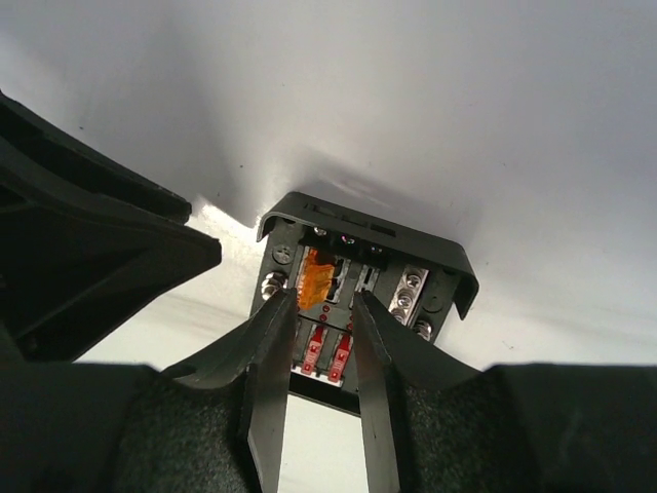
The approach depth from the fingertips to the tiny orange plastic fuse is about 1.6 cm.
